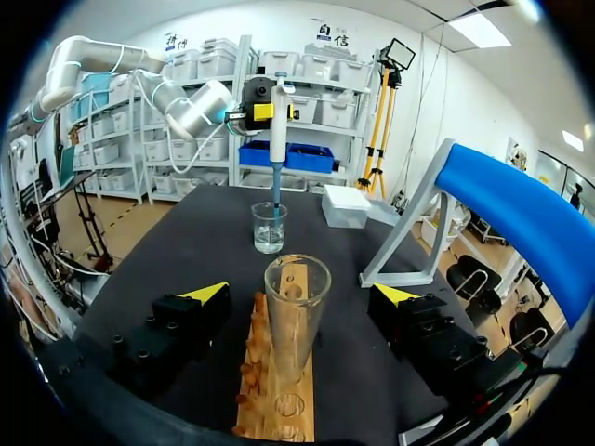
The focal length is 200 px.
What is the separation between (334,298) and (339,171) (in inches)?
65.23

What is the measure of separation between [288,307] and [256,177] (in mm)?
2096

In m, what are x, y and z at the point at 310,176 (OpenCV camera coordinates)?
(0.105, -0.464, 2.182)

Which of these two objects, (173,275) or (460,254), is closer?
(173,275)

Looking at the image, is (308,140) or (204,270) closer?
(204,270)

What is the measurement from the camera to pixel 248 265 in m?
0.339

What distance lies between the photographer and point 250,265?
340 millimetres

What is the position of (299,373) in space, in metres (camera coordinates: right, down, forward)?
(-0.001, 0.105, 0.100)

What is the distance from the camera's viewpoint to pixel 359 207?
466 millimetres

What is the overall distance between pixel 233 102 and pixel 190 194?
1.042ft

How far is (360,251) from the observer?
41.1 cm

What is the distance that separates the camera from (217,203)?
0.534 meters

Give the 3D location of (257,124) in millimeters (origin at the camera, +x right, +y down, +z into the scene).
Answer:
(-87, -180, 347)

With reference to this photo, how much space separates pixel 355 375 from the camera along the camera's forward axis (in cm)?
17.7

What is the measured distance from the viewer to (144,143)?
151.5 cm

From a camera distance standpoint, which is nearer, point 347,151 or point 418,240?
point 418,240

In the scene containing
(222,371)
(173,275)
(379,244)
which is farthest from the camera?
(379,244)

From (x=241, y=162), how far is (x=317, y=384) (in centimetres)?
173.5

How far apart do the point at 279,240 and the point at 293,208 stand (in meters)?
0.198

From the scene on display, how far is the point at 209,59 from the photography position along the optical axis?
1209 millimetres

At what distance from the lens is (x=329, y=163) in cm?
165.9

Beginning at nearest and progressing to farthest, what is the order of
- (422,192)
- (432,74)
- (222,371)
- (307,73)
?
1. (222,371)
2. (422,192)
3. (307,73)
4. (432,74)

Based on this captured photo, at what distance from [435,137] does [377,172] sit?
1.245 meters
